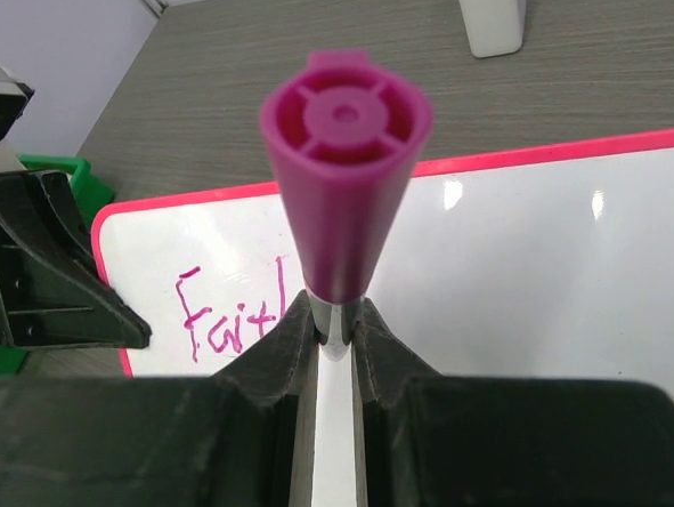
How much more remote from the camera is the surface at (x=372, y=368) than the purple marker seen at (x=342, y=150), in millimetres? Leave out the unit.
36
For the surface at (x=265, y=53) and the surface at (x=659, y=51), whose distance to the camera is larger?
surface at (x=265, y=53)
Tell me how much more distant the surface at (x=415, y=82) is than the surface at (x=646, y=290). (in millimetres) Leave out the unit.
289
